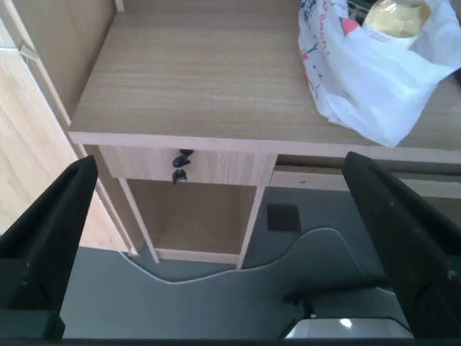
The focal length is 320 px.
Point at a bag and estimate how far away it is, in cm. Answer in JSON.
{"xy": [374, 78], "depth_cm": 37.8}
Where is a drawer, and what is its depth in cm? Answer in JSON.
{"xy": [218, 167], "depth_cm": 53.1}
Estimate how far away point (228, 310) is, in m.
0.970
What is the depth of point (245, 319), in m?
0.953
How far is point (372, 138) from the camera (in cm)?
42.3
